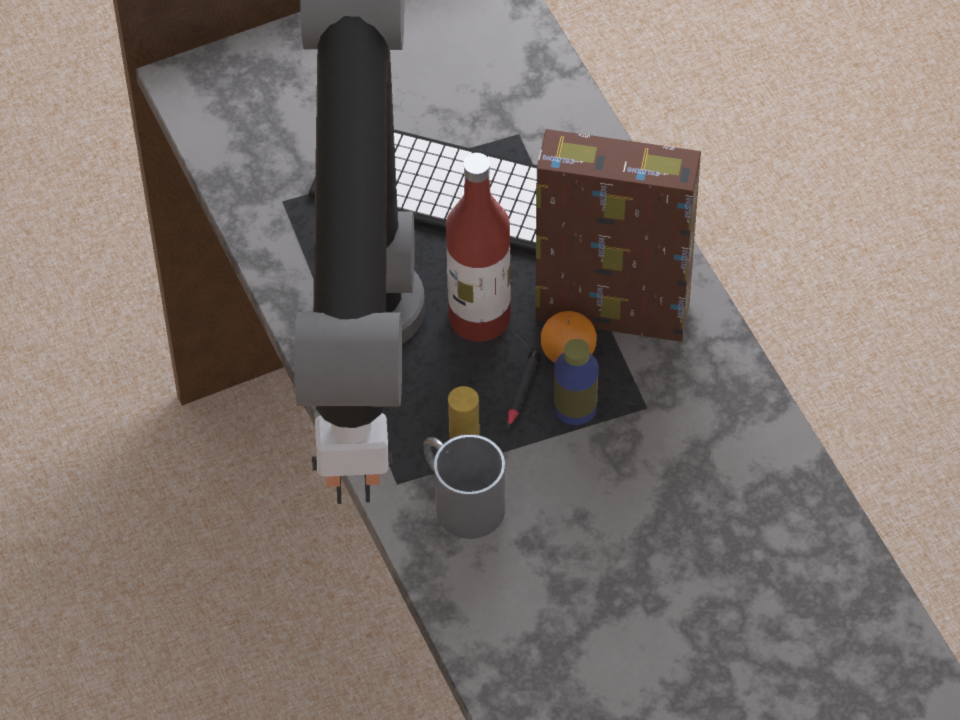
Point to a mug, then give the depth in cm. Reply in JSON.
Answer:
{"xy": [468, 484], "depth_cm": 366.0}

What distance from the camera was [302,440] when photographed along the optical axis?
4636 millimetres

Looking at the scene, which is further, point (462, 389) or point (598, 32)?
point (598, 32)

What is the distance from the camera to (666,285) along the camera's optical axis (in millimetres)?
3689

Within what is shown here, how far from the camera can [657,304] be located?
372.4 centimetres

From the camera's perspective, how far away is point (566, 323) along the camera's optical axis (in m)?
3.719

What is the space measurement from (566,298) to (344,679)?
89.1 centimetres

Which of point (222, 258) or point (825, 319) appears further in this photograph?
point (825, 319)

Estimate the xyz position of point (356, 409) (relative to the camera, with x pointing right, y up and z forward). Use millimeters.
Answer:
(-130, -52, 3261)

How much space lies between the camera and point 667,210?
357.1 centimetres

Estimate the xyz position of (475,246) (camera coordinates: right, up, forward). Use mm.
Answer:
(-5, 133, 3627)

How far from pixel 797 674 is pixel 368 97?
2.702ft

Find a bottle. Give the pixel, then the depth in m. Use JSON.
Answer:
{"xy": [575, 383], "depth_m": 3.640}

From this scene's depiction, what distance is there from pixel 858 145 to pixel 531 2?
1.015 metres

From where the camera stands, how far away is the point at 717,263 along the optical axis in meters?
4.817

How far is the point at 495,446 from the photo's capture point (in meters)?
3.578

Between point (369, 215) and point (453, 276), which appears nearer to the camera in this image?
point (369, 215)

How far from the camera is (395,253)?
366.1 cm

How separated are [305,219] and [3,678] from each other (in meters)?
0.936
